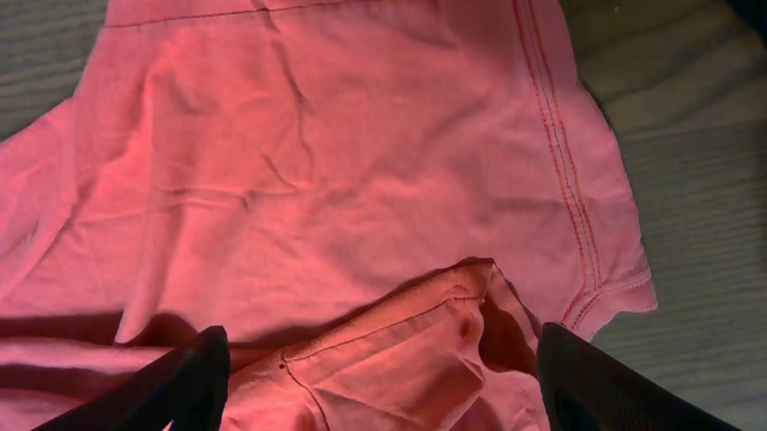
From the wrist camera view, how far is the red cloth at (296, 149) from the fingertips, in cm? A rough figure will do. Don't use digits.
Fourteen centimetres
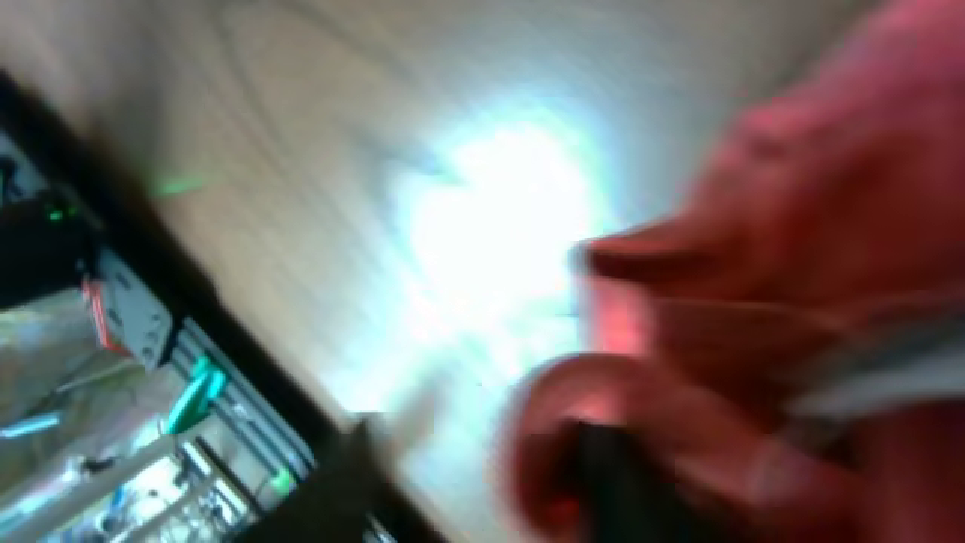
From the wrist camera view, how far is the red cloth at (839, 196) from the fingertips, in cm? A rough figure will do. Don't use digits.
Ten centimetres
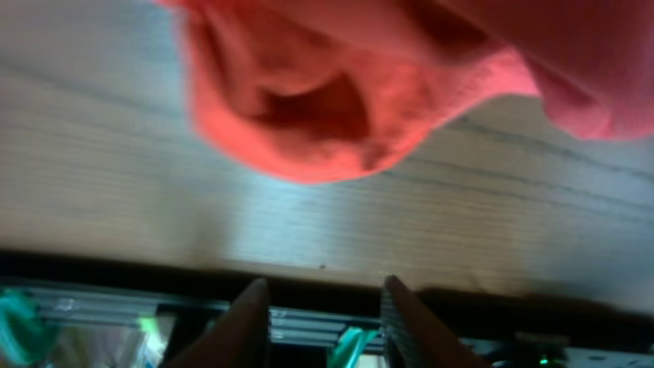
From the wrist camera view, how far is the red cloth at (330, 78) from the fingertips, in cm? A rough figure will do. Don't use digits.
Seven centimetres
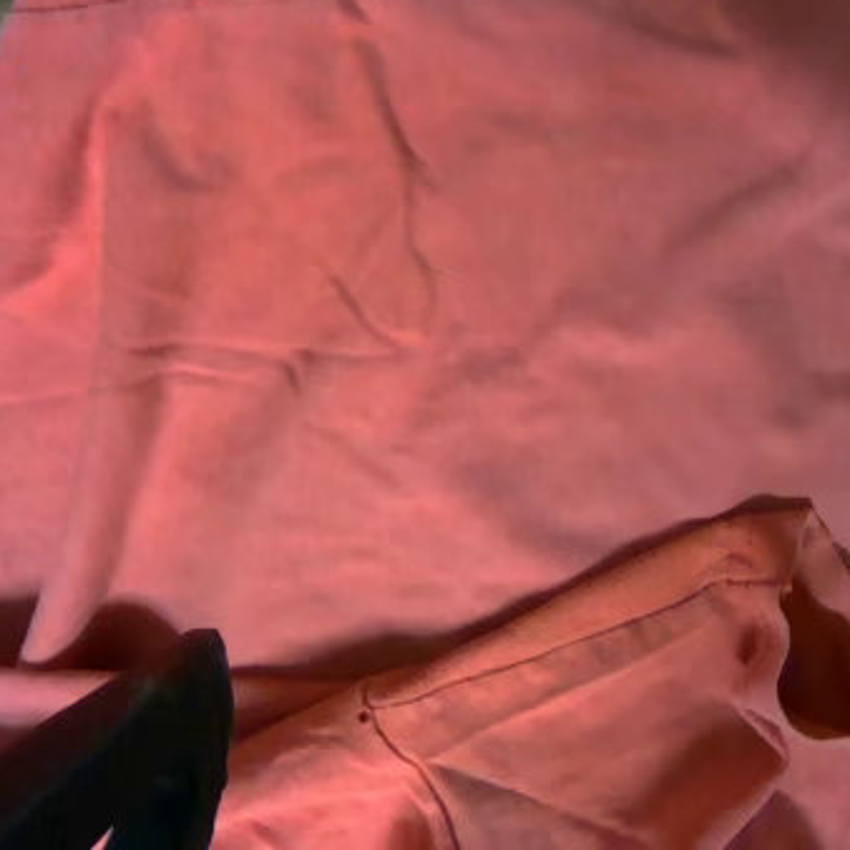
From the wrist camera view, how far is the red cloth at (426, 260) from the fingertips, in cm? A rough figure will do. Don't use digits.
Fourteen centimetres
